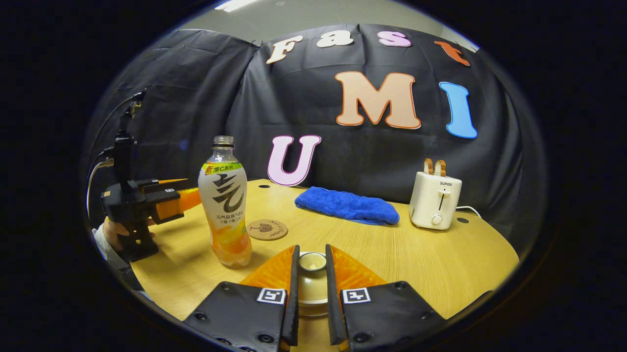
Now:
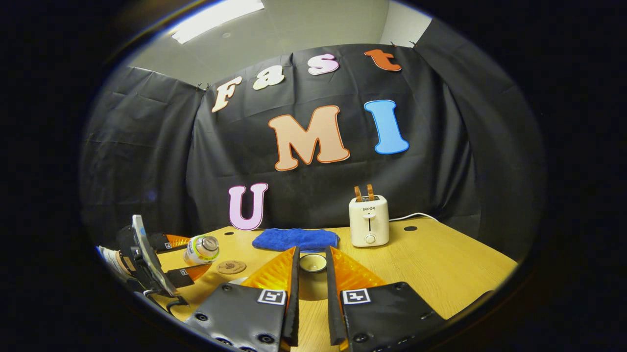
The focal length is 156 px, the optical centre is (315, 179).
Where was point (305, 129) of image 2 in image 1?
[377, 89]
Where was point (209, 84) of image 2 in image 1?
[263, 41]
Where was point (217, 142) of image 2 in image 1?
[270, 90]
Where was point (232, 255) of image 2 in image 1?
[267, 214]
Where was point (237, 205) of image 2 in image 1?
[280, 156]
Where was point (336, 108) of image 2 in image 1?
[411, 78]
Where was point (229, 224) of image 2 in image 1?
[265, 176]
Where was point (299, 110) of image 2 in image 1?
[370, 71]
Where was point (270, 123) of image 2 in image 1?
[337, 76]
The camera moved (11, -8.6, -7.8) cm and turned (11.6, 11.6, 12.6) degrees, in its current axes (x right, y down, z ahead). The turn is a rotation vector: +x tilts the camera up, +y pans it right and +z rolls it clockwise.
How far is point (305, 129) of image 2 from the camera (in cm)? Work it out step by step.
In image 1: (377, 89)
Lens distortion: too large to triangulate
Estimated depth ≈ 78.4 cm
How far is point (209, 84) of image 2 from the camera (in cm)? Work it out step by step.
In image 1: (263, 41)
Lens distortion: too large to triangulate
Estimated depth ≈ 114.9 cm
